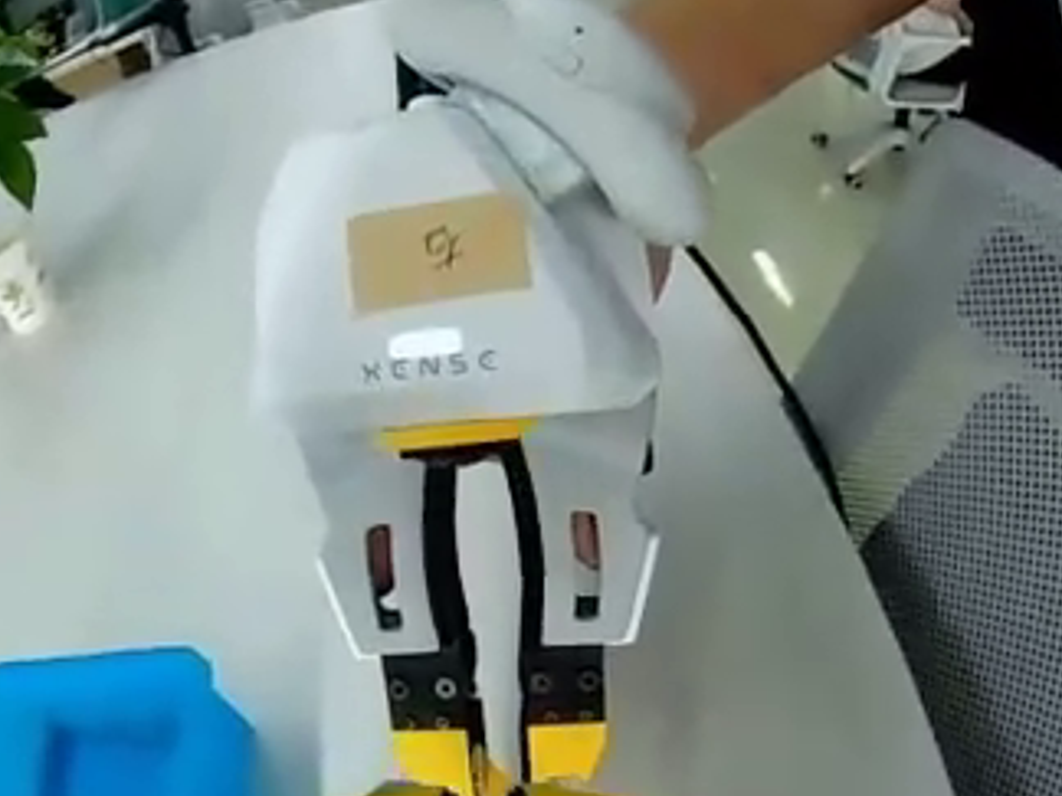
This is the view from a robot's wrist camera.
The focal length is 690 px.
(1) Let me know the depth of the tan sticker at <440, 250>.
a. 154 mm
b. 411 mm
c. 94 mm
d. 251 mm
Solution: c.
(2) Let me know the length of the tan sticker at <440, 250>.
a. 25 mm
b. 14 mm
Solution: a.
